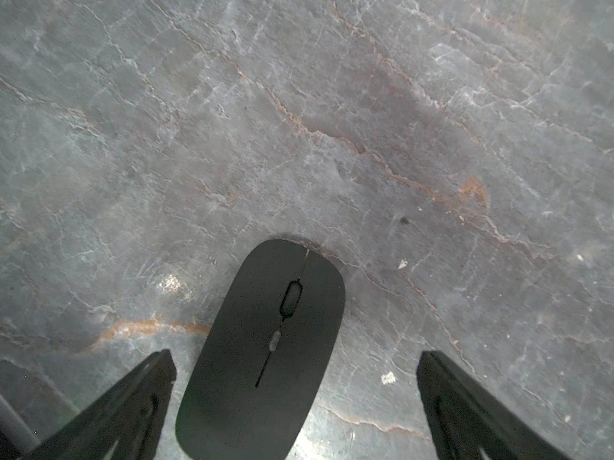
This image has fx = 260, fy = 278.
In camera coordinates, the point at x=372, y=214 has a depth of 0.15 meters.
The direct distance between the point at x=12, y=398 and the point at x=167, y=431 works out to 0.08 meters.
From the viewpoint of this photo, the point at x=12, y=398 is 0.12 meters away.
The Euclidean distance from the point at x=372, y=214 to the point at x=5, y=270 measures 0.20 meters.
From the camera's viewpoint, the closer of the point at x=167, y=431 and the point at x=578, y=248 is the point at x=167, y=431.
